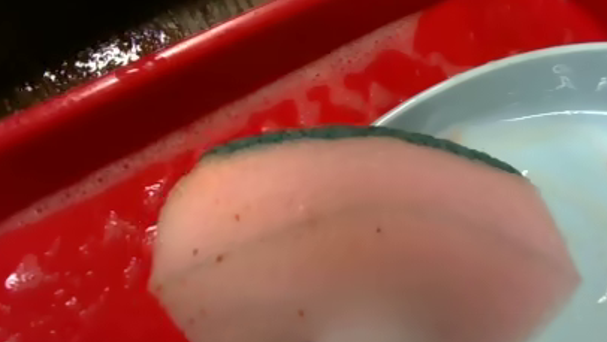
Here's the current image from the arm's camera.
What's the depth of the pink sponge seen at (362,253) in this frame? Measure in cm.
7 cm

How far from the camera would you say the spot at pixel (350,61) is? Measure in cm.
12 cm

